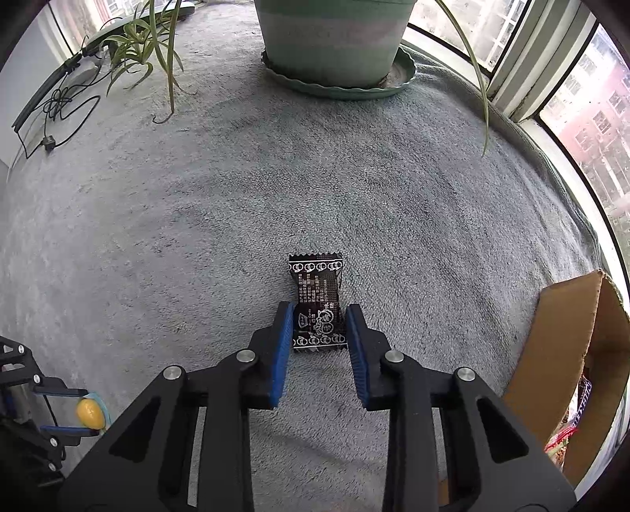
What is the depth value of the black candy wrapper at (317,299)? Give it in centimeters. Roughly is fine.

12

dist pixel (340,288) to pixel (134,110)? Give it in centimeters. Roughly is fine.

29

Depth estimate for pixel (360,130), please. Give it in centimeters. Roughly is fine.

16

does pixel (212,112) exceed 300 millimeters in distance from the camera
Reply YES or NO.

NO.

